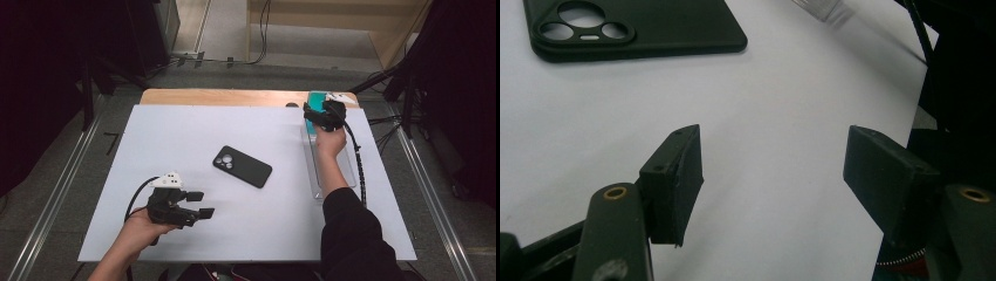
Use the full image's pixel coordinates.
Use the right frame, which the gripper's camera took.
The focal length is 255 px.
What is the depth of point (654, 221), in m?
0.073
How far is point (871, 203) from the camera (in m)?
0.088
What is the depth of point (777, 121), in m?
0.214
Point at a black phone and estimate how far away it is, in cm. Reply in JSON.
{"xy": [635, 29], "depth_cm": 19.5}
